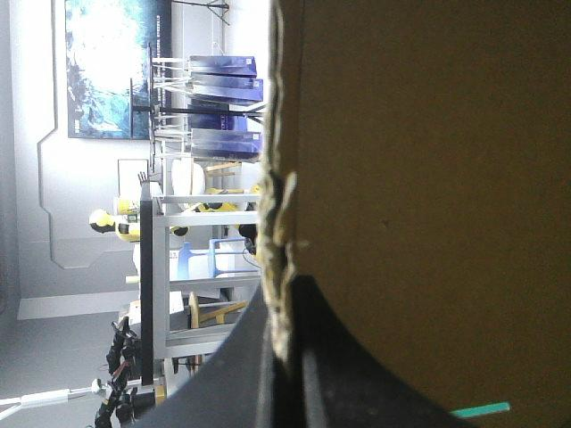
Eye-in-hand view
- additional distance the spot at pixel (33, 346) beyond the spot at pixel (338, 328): 14.1 ft.
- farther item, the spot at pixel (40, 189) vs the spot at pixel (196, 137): The spot at pixel (40, 189).
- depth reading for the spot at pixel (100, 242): 16.7 ft.
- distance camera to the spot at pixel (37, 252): 16.2 ft.
